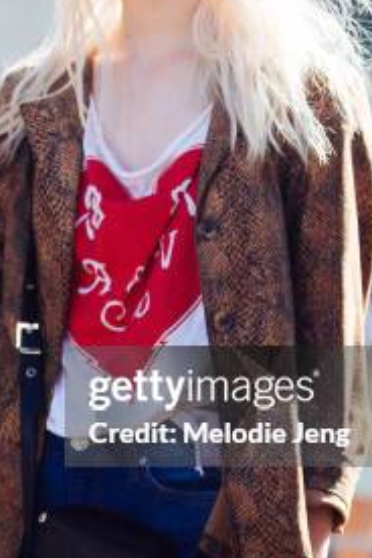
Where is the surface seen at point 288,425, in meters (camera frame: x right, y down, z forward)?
(0.11, 0.15, 3.91)

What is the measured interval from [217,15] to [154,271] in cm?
37

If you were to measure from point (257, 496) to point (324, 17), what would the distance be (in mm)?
765

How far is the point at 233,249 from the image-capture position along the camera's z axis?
3.95 meters

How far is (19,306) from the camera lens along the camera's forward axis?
4115 mm

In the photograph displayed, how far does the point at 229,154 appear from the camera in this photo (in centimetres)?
404

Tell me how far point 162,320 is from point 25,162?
1.04 feet

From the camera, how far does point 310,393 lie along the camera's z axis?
3985 mm

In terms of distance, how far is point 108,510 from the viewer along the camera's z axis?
157 inches

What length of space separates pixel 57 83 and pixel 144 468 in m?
0.60

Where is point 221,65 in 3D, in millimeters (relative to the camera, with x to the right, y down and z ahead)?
(40, -240, 4170)

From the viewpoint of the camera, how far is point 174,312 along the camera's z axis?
4031 mm

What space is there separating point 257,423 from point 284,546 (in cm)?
15

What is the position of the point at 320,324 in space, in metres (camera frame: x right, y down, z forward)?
(0.15, 0.05, 4.03)

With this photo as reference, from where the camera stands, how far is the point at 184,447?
397 cm

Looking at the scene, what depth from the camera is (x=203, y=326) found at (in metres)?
4.01

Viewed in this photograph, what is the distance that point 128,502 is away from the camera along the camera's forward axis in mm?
3986

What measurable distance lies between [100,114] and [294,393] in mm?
541
